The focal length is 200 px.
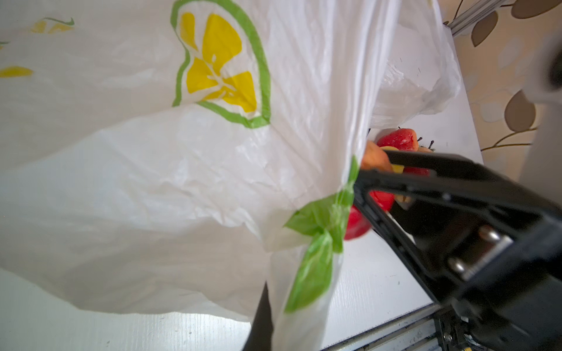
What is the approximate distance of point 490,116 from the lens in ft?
1.989

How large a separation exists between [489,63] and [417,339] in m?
0.773

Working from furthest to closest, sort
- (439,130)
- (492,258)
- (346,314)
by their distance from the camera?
(439,130) > (346,314) > (492,258)

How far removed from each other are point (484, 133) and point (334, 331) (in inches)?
29.12

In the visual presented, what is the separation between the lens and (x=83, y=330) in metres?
0.187

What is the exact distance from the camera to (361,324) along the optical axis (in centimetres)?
30.9

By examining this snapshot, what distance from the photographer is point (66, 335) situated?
0.598 feet

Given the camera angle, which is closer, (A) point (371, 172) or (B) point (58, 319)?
(A) point (371, 172)

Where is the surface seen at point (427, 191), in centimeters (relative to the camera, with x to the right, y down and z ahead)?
(7.4, 0.7, 9.7)

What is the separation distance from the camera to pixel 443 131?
0.508 meters

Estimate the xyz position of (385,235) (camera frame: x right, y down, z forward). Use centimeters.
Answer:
(5.9, 3.1, 11.0)

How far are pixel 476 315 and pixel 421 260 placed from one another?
32 millimetres

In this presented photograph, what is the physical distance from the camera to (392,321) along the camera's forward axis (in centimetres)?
33.5

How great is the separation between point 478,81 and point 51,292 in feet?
3.427

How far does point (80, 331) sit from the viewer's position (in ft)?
0.610

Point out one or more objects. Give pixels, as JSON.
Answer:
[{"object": "plastic bag", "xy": [152, 182]}]

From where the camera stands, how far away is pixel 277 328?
62mm

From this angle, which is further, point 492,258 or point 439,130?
point 439,130
